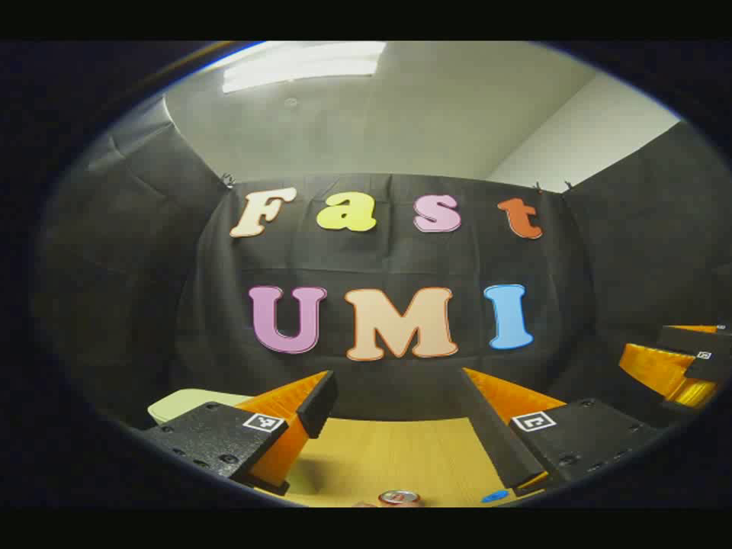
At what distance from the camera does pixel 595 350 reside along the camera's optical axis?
476 mm

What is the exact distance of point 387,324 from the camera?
71.9 cm

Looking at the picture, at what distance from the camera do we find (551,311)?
24.33 inches

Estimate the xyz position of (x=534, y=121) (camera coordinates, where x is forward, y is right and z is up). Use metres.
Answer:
(1.401, 1.517, 1.694)

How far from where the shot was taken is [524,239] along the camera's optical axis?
756 millimetres

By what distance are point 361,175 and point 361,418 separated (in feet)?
3.781

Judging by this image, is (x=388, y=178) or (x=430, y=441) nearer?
(x=430, y=441)

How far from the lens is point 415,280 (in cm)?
77.2

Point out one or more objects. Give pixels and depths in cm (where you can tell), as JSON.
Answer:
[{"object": "pop can", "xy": [399, 497]}, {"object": "table", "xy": [400, 457], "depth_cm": 49.0}, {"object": "garbage bin", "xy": [191, 402]}]

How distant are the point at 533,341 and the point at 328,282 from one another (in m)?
0.725

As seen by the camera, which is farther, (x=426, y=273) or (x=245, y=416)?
(x=426, y=273)

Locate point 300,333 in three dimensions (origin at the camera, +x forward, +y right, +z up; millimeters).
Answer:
(746, -217, -216)

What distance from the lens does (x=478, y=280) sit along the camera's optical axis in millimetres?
744

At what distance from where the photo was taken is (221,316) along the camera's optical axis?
0.795 meters

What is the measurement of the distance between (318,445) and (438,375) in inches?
18.14

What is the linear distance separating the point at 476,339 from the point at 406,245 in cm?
43.9

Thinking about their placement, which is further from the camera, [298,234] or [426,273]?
[298,234]

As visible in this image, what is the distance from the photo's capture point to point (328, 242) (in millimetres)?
873
